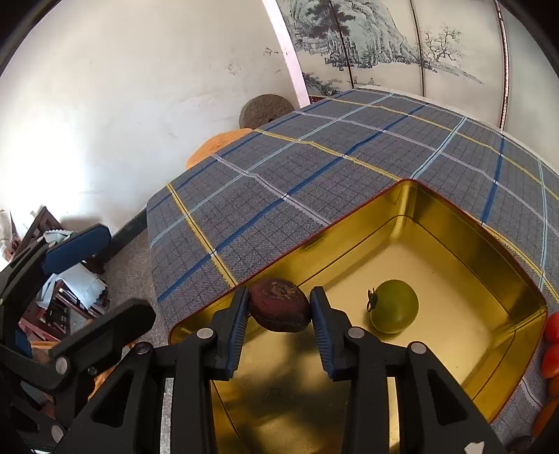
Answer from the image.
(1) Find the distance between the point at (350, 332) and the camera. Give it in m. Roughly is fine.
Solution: 0.08 m
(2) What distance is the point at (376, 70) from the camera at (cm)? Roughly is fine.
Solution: 83 cm
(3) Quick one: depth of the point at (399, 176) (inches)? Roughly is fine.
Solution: 9 in
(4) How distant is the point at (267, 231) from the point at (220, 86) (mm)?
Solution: 1483 mm
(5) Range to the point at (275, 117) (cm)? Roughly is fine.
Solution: 145 cm
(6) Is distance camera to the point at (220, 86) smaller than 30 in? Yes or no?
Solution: no
